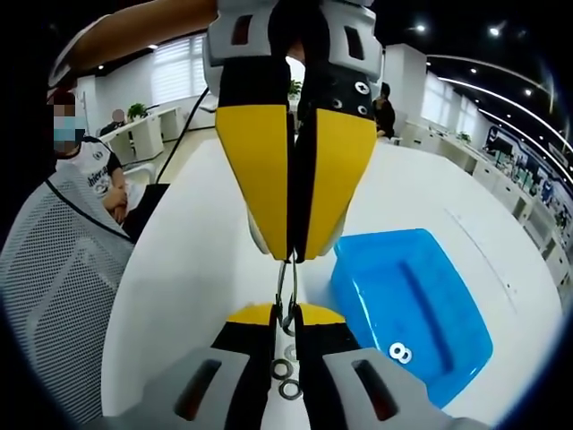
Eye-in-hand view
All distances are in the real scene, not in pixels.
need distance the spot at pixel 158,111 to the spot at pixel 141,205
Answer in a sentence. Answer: They're about 4.121 metres apart.
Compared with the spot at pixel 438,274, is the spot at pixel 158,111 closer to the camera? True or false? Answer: false
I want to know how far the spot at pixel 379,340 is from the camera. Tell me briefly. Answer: Roughly 0.128 metres.
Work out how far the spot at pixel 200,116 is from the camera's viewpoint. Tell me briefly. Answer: Somewhere near 3.501 metres.
